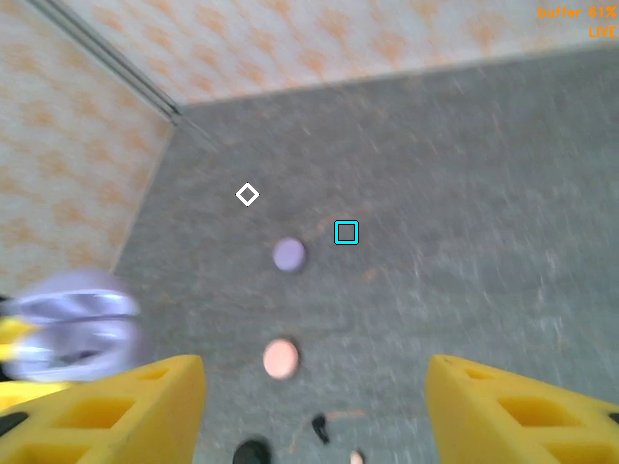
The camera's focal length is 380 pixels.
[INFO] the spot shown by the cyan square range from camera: 54.5 centimetres
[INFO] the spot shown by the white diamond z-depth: 67.0 centimetres
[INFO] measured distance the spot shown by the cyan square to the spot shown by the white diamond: 21.7 centimetres
